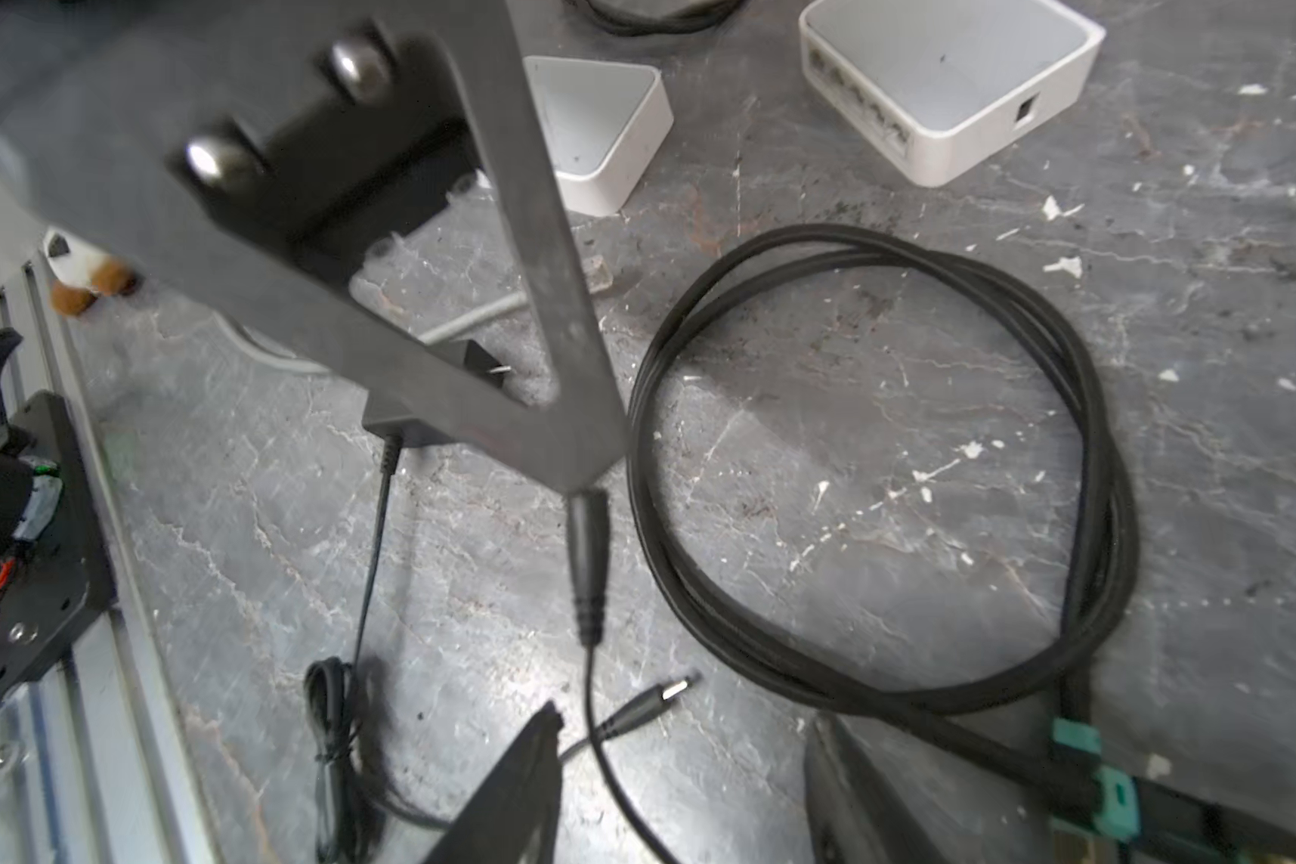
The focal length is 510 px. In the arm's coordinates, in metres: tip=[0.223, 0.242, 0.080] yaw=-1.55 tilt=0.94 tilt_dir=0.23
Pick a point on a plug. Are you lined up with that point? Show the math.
Plug: pixel (587, 562)
Going straight down, the gripper lands at: (745, 719)
Offset right in the image ≈ -0.012 m
Offset up in the image ≈ 0.027 m
Image right, in the arm's axes = (cos(yaw), sin(yaw)) = (cos(-1.55), sin(-1.55)) = (0.021, -1.000)
Image up, in the arm's axes = (-sin(yaw), cos(yaw)) = (1.000, 0.021)
Move = offset right · image right + offset up · image up = -0.012 · (0.021, -1.000) + 0.027 · (1.000, 0.021) = (0.027, 0.013) m
New position = tip + move = (0.223, 0.242) + (0.027, 0.013) = (0.250, 0.255) m
Length of the move = √(0.027² + 0.013²) = 0.030 m
Lined up (within 0.02 m)? 0.030 ≥ 0.02, so no
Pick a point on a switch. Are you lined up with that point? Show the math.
Switch: pixel (948, 74)
Going straight down, the gripper lands at: (745, 719)
Offset right in the image ≈ 0.095 m
Offset up in the image ≈ 0.206 m
Image right, in the arm's axes = (cos(yaw), sin(yaw)) = (cos(-1.55), sin(-1.55)) = (0.021, -1.000)
Image up, in the arm's axes = (-sin(yaw), cos(yaw)) = (1.000, 0.021)
Move = offset right · image right + offset up · image up = 0.095 · (0.021, -1.000) + 0.206 · (1.000, 0.021) = (0.208, -0.091) m
New position = tip + move = (0.223, 0.242) + (0.208, -0.091) = (0.431, 0.151) m
Length of the move = √(0.208² + (-0.091)²) = 0.227 m
Lined up (within 0.02 m)? 0.227 ≥ 0.02, so no
